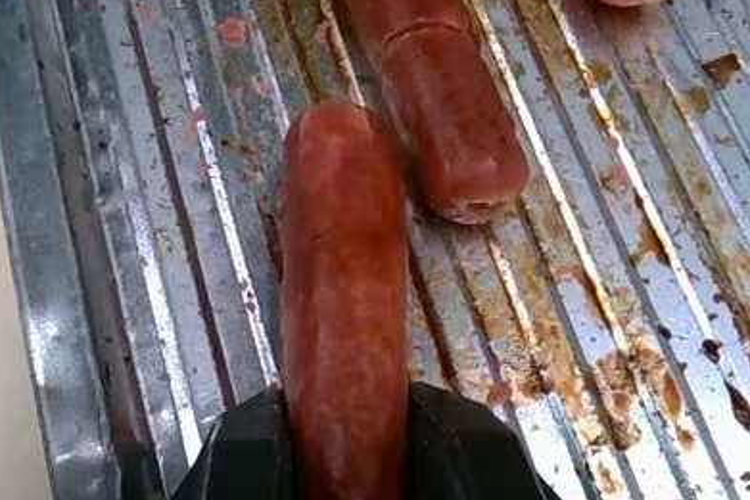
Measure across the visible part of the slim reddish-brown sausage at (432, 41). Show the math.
Physical size ~ 1.8 cm
Edge pixels: (374, 65), (470, 26)
Apparent size = sqrt((470 - 374)**2 + (65 - 26)**2) = 104 px
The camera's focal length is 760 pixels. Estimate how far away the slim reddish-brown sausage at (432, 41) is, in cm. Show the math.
Depth = focal length * physical size / apparent size = 760 * 1.8 / 104 = 13.2 cm
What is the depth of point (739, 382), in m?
0.123
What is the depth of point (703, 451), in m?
0.120
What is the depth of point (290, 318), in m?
0.095
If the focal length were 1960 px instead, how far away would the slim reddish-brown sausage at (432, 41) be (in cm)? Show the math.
Depth = focal length * physical size / apparent size = 1960 * 1.8 / 104 = 33.9 cm
